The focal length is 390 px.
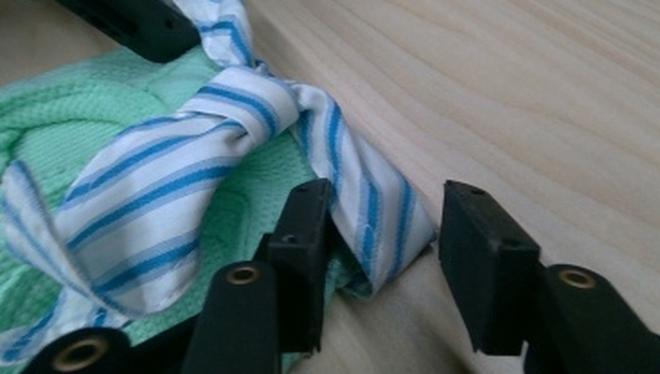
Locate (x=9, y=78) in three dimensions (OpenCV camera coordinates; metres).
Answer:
(-0.132, -0.045, 0.166)

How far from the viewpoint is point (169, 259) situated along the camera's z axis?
0.084m

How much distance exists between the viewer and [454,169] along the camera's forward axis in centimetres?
12.2

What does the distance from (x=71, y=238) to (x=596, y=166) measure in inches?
5.55

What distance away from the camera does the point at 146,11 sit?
0.128 m

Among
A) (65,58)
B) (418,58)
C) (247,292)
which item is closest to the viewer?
(247,292)

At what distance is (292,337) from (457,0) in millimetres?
146

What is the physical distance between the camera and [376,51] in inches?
5.87

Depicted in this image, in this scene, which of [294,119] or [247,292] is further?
[294,119]

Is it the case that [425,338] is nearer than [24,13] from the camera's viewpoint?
Yes

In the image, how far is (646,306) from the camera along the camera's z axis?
0.321 ft

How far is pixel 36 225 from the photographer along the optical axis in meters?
0.077

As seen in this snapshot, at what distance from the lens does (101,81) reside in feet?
0.417

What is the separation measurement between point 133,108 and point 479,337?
0.112m

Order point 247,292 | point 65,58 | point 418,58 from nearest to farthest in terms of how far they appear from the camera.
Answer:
point 247,292 < point 418,58 < point 65,58

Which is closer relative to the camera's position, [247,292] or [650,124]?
[247,292]

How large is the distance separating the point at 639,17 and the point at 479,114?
78mm

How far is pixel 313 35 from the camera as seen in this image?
0.157 meters

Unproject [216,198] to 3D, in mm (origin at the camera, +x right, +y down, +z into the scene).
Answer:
(-29, 3, 101)

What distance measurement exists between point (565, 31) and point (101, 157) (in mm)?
159

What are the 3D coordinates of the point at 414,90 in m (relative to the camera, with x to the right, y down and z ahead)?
(0.030, -0.034, 0.138)

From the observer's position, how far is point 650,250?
0.341 feet
